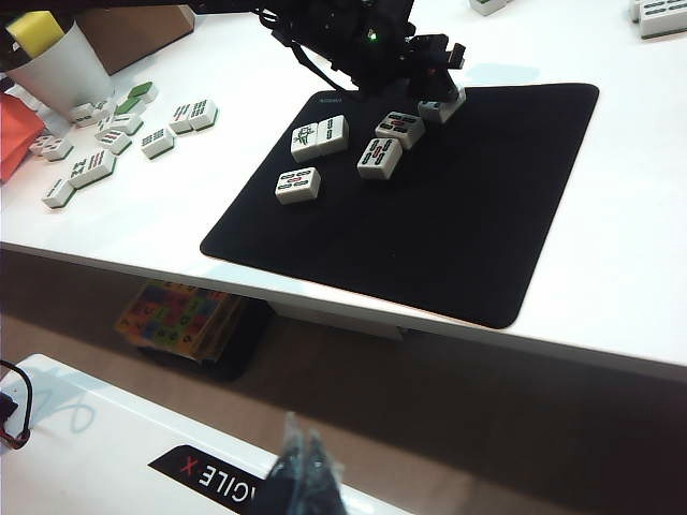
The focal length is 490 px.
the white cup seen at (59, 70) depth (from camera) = 88.9 cm
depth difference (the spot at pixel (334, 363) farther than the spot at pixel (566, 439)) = 31.9 cm
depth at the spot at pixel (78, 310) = 189.7 cm
